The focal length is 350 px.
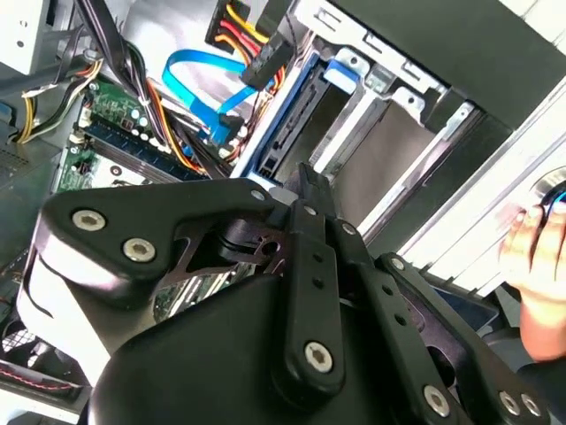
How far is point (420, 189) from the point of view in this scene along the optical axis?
184 millimetres

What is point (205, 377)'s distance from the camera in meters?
0.06

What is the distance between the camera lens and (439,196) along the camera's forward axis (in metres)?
0.18

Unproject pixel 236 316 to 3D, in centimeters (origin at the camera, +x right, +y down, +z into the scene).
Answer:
(-1.0, 2.3, 7.5)

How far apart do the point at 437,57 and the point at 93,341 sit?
163 millimetres

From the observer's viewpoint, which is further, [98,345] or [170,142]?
[170,142]

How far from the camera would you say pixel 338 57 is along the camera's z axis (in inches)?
6.58

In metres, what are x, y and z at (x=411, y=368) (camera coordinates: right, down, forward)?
(0.027, 0.034, 0.074)

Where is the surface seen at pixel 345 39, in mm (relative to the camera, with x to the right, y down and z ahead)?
(28, -75, 154)

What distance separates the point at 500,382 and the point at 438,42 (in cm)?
13.1

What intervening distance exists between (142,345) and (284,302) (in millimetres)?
31

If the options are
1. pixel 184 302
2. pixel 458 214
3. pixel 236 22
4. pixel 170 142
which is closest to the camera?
pixel 236 22

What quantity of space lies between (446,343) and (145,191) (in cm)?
9.6

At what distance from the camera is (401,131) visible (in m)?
0.26

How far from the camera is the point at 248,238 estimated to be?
11.4 cm

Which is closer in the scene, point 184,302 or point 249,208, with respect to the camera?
point 249,208

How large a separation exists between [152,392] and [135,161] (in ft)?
1.03

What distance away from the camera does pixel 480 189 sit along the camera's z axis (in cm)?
37.7

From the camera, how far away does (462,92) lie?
6.24 inches

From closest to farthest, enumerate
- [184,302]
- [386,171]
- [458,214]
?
[386,171]
[184,302]
[458,214]

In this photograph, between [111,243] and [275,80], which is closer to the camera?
[111,243]

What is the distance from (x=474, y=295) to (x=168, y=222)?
0.47 metres

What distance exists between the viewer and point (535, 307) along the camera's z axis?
0.42m
